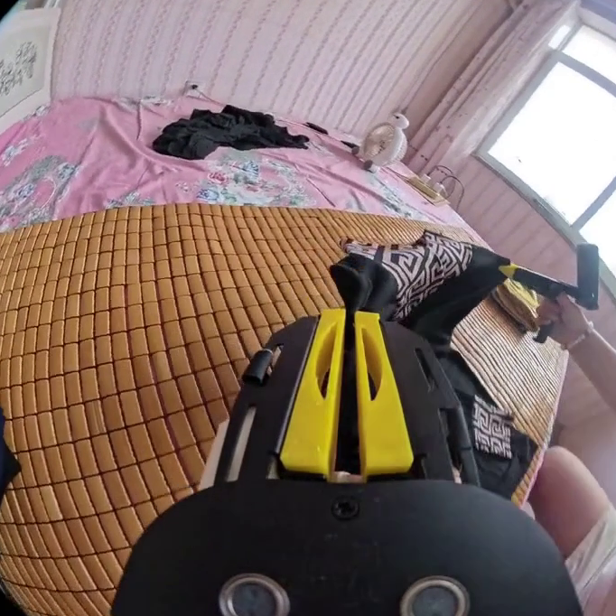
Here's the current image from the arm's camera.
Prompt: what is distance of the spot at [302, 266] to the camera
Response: 518 mm

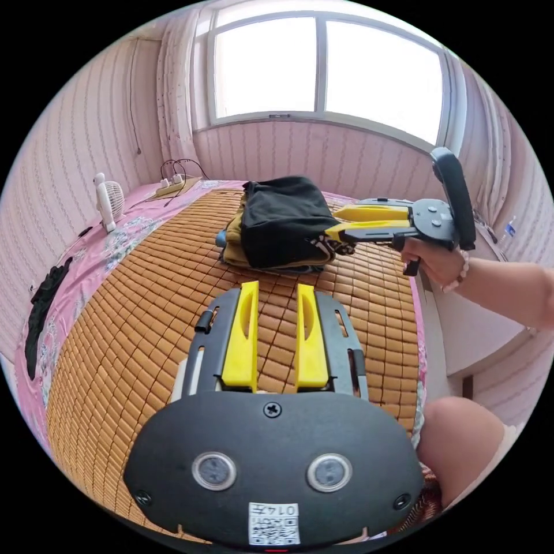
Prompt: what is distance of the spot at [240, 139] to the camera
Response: 1052 mm

